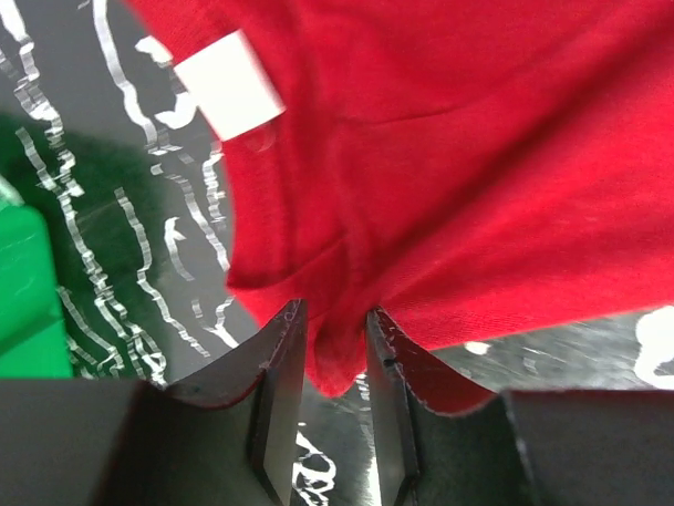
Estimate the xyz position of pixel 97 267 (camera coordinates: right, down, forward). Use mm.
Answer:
(-109, 7, 196)

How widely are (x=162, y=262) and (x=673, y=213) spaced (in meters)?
0.18

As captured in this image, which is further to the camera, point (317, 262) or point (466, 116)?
point (317, 262)

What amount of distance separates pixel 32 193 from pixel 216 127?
0.11 meters

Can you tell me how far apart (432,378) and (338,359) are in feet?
0.27

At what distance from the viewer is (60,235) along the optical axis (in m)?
0.20

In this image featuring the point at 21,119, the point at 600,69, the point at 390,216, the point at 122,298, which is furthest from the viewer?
the point at 122,298

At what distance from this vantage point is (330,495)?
0.21 m

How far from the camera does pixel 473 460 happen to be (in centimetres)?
4.1

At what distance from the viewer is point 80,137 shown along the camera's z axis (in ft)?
0.56

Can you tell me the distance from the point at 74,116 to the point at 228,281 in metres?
0.09

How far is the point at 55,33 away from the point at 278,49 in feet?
0.29

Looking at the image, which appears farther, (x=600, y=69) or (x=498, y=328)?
(x=498, y=328)

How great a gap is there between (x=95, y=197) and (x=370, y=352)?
5.24 inches

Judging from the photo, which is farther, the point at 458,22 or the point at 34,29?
the point at 34,29

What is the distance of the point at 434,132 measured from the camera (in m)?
0.12

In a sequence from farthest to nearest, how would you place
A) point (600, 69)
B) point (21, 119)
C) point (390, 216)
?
point (21, 119) > point (390, 216) > point (600, 69)

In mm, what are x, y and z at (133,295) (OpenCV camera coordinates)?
(-93, 19, 196)

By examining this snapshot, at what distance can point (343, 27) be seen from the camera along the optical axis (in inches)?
4.67

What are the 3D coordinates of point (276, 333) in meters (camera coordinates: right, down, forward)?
(-0.016, 0.021, 0.112)

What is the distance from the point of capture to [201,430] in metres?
0.05

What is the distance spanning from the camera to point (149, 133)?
0.520 ft

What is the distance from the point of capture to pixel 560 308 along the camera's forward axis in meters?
0.13
